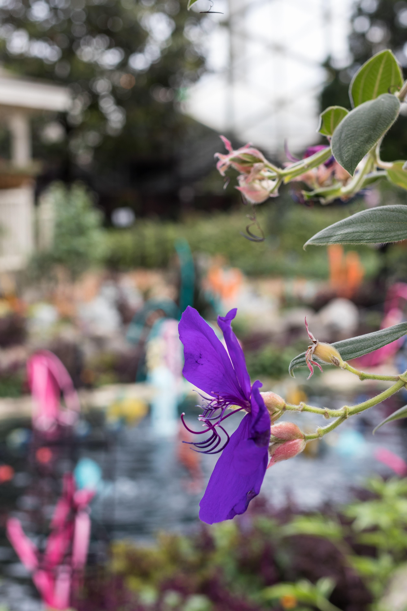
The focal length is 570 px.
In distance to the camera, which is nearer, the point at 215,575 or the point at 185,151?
the point at 215,575

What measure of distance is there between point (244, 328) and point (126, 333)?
4.47ft

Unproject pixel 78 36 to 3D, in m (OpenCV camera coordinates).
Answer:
(-3.12, -6.69, 14.17)

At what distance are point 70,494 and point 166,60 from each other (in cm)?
1429

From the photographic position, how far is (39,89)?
8805 millimetres

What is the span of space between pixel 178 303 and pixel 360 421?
8.37ft

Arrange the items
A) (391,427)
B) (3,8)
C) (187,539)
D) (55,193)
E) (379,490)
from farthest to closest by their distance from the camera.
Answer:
(3,8) > (55,193) > (391,427) > (187,539) > (379,490)

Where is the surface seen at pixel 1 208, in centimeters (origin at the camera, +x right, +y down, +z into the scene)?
(-295, -142, 830)

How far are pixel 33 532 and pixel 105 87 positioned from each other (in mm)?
13446

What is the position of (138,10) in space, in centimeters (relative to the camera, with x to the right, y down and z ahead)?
(-158, -716, 1381)

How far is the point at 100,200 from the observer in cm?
1577

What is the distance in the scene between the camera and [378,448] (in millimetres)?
3734

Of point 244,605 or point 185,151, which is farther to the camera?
point 185,151

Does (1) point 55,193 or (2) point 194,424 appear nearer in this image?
(2) point 194,424

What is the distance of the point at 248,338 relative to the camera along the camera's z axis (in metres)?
5.92

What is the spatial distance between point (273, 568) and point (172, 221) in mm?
12228

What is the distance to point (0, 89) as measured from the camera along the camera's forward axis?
8.28 metres

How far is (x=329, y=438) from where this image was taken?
3834mm

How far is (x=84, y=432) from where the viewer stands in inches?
148

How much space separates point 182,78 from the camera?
15.0 meters

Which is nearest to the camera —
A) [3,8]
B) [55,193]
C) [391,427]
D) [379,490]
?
[379,490]

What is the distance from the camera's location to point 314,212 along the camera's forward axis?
39.0ft

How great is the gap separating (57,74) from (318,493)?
44.6 feet
